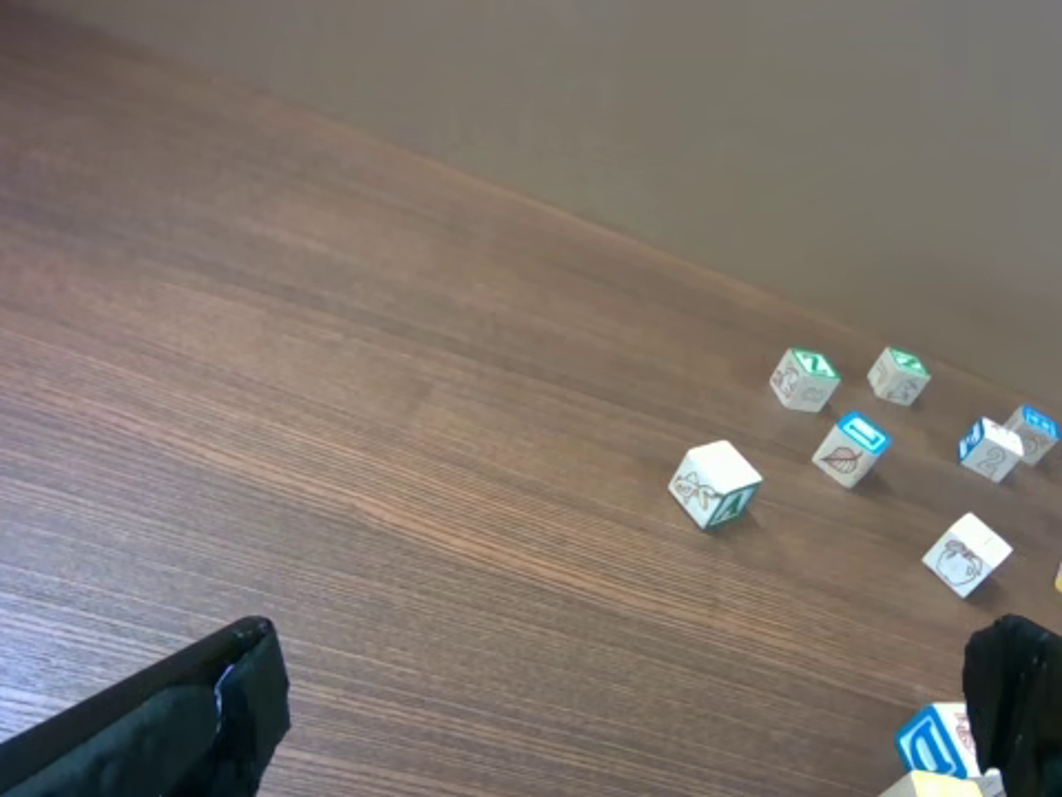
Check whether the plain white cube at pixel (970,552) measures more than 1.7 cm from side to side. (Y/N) Y.
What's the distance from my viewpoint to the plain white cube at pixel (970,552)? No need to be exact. 39 cm.
